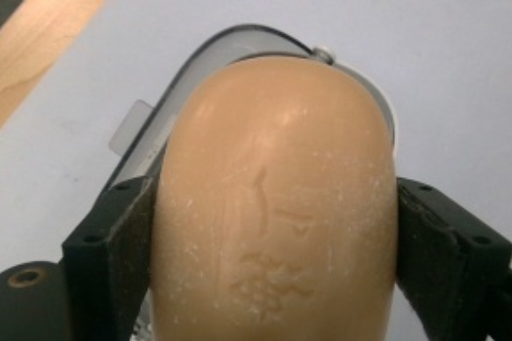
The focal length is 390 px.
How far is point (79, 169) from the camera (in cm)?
20.4
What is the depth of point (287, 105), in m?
0.09
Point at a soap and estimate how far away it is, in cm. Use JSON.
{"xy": [274, 233], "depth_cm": 8.0}
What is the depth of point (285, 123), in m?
0.09
